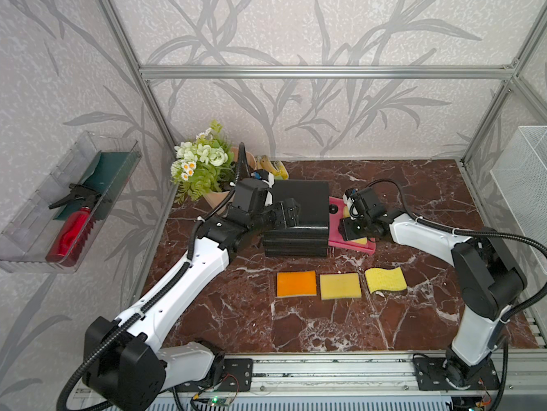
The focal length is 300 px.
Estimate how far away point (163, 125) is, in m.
1.10
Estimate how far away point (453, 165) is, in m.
1.22
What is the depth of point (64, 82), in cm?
70.0
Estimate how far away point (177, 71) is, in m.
0.95
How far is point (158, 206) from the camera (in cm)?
112.3
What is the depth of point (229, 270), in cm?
93.4
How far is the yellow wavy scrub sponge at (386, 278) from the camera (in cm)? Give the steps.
Edges: (367, 280), (404, 277)
True size ~ 11.0 cm
Size in the image = sqrt((404 - 367)**2 + (280 - 277)**2) = 37 px
Distance from the camera = focal length * true size / size in the image = 300 * 11.0 / 37 = 89.2 cm
